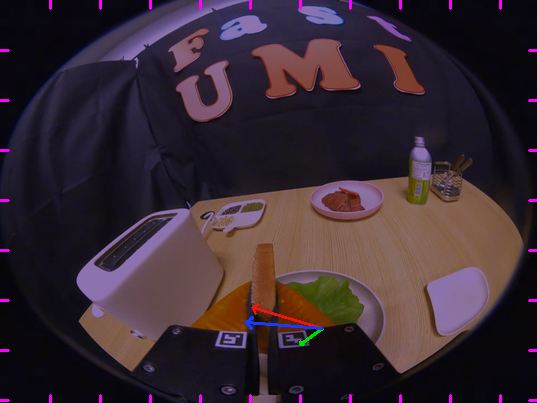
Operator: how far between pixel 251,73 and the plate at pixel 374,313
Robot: 90.3 cm
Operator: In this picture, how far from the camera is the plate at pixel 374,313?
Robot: 15.9 cm
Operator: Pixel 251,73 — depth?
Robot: 58.1 cm
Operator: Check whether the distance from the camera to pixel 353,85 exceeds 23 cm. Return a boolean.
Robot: true
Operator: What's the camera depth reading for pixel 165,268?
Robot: 18.0 cm
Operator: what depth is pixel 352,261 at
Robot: 29.0 cm
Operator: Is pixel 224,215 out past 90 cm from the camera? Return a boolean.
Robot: false
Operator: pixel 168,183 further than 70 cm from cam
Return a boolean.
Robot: true
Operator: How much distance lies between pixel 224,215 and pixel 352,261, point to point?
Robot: 39.8 cm
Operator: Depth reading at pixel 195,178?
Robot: 100.0 cm
